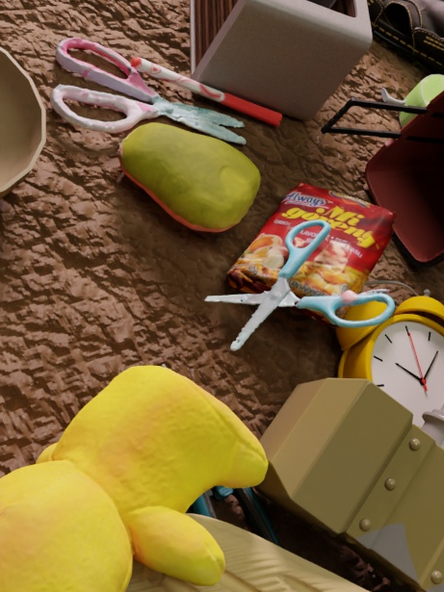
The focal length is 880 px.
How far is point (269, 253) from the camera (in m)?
0.672
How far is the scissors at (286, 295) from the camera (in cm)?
62.8
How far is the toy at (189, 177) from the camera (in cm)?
68.0
